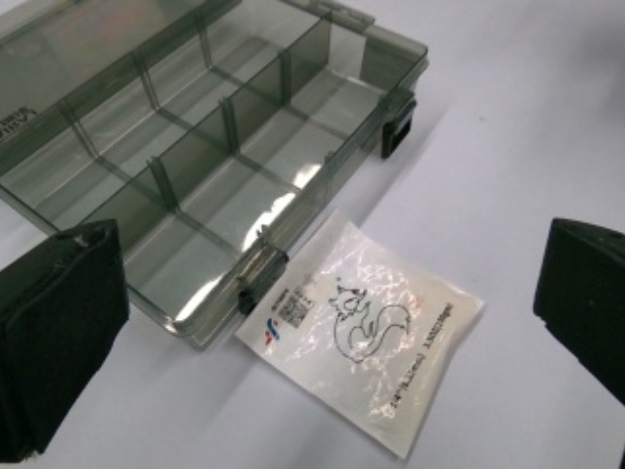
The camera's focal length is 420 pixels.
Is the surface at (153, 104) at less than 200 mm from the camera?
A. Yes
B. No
B
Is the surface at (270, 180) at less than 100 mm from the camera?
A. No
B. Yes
A
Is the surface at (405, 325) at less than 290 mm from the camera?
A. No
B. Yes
B
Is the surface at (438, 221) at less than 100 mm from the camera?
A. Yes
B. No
B
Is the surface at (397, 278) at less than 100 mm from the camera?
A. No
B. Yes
A
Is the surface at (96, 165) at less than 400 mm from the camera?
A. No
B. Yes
B
